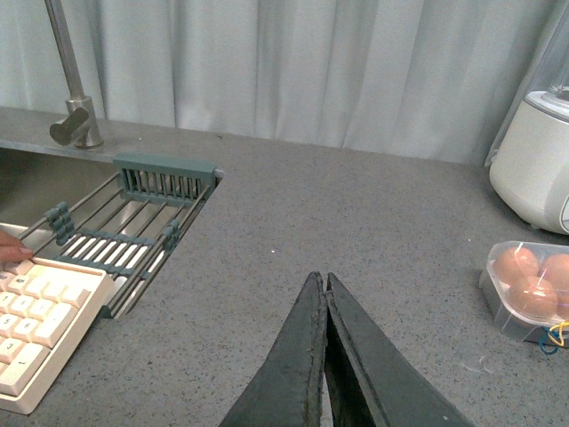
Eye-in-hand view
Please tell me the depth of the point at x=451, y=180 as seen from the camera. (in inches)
25.3 in
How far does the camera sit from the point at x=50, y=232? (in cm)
51.7 cm
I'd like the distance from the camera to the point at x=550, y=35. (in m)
0.538 m
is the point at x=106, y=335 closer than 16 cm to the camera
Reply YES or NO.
NO
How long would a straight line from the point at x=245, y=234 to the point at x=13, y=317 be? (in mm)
257 mm
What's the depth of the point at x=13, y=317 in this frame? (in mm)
292 mm
